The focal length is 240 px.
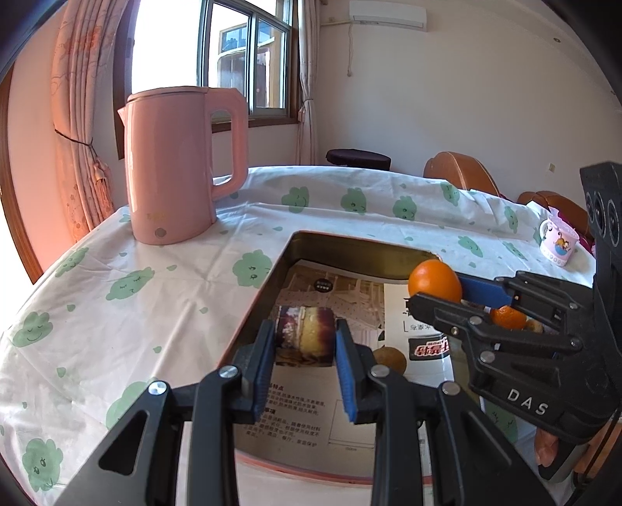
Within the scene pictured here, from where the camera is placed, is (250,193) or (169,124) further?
(250,193)

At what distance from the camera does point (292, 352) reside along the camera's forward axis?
10.8 centimetres

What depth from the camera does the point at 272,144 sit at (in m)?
1.775

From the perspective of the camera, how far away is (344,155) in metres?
1.901

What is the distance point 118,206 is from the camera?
752 millimetres

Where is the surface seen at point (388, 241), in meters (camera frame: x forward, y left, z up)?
(0.315, -0.118, 0.035)

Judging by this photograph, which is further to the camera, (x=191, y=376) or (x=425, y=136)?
(x=425, y=136)

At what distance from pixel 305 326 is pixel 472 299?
12.0 centimetres

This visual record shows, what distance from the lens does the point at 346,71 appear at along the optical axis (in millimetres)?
1819

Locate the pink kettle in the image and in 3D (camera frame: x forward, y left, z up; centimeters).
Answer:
[171, 164], at (25.1, 17.1, 13.2)

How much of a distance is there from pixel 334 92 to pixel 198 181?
8.047ft

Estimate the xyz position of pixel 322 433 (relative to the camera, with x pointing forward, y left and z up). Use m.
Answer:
(0.121, -0.011, -0.103)

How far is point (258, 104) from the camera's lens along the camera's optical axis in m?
1.598

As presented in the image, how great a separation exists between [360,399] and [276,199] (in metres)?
0.352

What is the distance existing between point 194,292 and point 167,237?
123mm

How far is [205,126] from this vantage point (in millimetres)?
261

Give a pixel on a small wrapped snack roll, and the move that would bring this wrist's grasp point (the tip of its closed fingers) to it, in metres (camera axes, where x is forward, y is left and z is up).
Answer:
(305,331), offset (-0.021, -0.001, 0.004)

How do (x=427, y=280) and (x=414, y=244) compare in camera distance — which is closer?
(x=427, y=280)

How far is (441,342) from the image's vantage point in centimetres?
16.8
